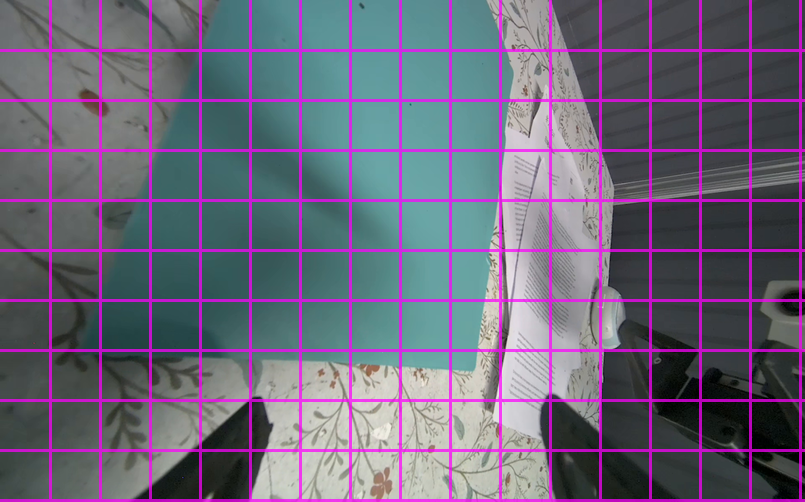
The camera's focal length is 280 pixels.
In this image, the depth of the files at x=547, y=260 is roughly 15 inches.
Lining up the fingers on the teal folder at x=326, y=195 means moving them 1 inch to the left and 2 inches up.
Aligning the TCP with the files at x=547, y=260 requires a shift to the right.
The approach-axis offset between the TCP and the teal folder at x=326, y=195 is 3 inches.
